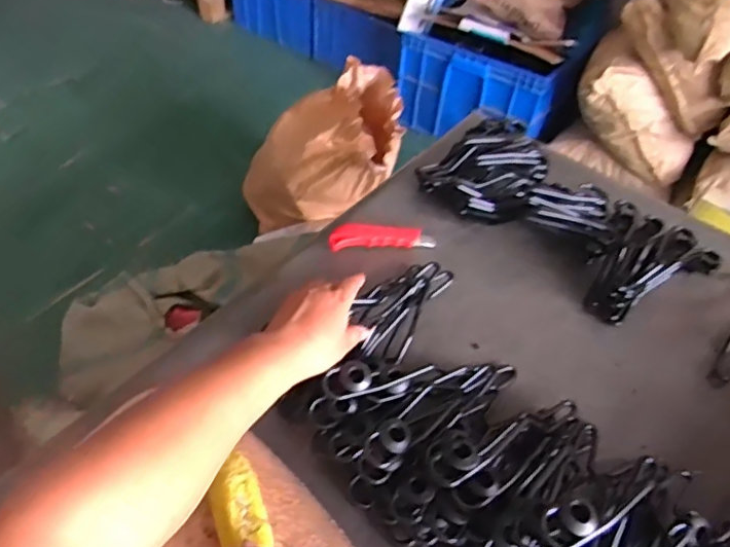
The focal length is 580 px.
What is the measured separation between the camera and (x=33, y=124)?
215.2cm

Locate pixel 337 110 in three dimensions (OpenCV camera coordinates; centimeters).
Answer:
(-6.7, -40.2, 143.3)

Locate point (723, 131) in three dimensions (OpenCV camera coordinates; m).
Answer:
(0.976, -0.388, 1.601)

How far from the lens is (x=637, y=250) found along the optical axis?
782mm

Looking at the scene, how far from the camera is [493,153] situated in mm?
908

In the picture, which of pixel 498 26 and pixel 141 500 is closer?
pixel 141 500

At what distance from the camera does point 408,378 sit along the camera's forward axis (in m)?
0.62

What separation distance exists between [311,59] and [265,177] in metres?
1.09

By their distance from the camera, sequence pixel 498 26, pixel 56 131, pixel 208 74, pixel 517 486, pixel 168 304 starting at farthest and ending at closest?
1. pixel 208 74
2. pixel 56 131
3. pixel 498 26
4. pixel 168 304
5. pixel 517 486

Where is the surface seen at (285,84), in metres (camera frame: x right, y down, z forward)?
(-0.337, -0.799, 2.452)

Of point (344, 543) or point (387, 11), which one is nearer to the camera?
point (344, 543)

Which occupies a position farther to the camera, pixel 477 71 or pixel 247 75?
pixel 247 75

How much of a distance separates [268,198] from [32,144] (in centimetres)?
104.0

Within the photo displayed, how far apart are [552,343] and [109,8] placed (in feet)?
8.22

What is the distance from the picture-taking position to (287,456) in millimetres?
620

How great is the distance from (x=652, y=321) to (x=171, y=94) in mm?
2154

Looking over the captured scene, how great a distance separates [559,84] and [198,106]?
1397mm

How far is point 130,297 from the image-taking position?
127.3 centimetres

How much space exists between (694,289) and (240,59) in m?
2.20

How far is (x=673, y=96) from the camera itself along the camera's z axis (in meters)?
1.66

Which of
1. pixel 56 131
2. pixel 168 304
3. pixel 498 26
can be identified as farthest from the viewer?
pixel 56 131

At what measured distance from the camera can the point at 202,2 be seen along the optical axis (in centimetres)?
261.8

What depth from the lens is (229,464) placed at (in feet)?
1.81
